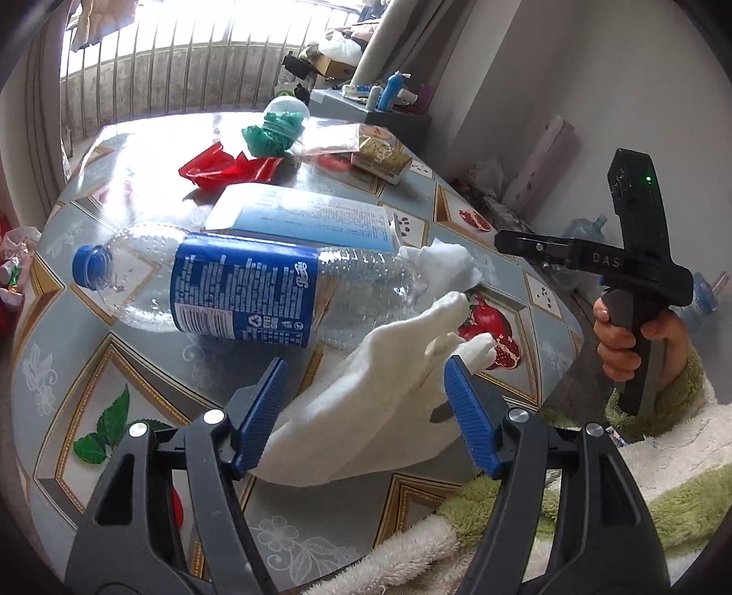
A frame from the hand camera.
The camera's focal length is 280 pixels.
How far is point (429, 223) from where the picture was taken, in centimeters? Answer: 34.8 centimeters
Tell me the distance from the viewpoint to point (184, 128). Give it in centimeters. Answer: 35.5 centimeters
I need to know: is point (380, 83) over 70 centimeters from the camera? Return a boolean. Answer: true
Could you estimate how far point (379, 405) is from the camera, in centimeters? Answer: 13.4 centimeters
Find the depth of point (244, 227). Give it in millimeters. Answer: 194 millimeters
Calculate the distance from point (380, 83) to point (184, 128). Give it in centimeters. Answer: 122.3 centimeters
